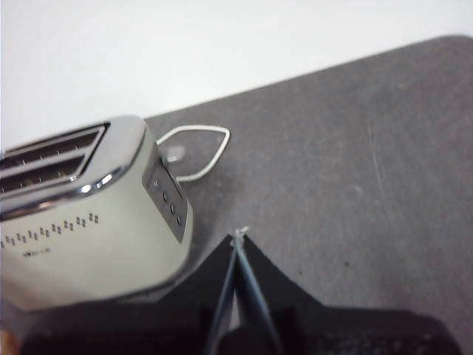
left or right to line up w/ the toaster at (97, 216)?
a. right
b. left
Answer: b.
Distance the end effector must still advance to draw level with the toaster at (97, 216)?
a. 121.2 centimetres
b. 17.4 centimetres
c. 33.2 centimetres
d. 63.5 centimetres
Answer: b.
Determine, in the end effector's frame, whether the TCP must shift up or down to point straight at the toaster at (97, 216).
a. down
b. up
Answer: a.
